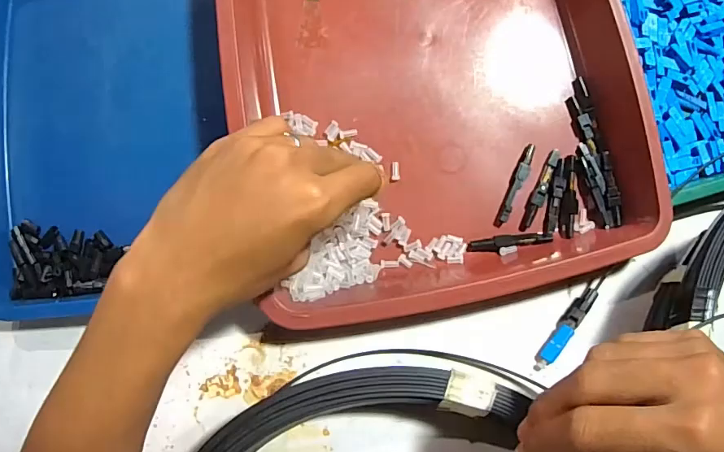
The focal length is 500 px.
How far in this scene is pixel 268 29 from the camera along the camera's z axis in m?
0.33

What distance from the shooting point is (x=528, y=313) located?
1.019 feet

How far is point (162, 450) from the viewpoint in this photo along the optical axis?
284 mm

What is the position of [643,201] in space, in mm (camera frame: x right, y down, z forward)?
(188, -12, 297)

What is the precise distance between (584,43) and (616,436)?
0.27 metres

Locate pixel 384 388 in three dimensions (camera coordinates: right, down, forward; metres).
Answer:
(0.012, 0.087, 0.256)

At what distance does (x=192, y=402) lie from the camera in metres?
0.30

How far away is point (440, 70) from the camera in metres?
0.33

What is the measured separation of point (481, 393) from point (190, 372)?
18.2cm

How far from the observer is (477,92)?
1.096 ft

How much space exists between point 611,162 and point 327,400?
0.24 metres

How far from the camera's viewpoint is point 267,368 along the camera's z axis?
1.001ft

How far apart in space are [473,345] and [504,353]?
21 mm

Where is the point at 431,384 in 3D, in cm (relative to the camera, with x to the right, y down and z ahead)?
(3.7, 8.5, 25.6)

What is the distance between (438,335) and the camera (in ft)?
1.02

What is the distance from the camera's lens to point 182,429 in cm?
29.0

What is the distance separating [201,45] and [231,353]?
0.21 m
